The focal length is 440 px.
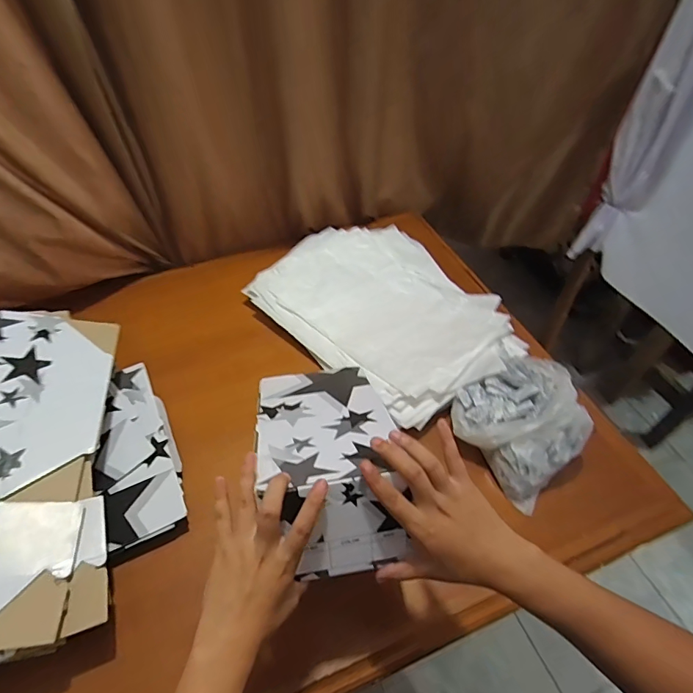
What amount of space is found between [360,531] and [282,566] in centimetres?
7.6

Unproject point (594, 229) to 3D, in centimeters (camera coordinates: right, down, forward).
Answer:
(49.0, -23.1, 90.9)

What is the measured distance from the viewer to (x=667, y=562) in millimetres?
1206

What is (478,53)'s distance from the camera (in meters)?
0.773

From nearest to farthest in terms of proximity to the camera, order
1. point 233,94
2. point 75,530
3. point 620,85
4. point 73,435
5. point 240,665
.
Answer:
point 240,665
point 75,530
point 73,435
point 233,94
point 620,85

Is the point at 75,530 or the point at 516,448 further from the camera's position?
the point at 516,448

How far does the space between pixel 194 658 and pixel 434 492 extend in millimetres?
218

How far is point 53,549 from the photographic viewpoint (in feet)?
1.509

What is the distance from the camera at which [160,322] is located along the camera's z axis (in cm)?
81.4

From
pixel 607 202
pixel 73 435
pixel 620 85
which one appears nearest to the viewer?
pixel 73 435

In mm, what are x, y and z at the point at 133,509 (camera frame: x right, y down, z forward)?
(-273, 208, 551)

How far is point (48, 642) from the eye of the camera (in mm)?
406

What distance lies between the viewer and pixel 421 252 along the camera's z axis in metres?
0.886

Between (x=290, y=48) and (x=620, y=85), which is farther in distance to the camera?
(x=620, y=85)

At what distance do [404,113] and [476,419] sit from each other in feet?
1.952

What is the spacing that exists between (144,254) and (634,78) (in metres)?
0.909

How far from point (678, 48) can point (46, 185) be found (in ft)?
3.063

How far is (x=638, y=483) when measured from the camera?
0.617 m

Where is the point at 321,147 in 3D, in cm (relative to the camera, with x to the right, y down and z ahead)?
(-4.7, -36.6, 83.3)

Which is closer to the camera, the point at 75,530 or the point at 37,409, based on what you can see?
the point at 75,530

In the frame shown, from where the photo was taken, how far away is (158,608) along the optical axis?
0.519 meters

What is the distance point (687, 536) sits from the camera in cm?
123.0

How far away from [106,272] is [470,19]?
0.747 metres
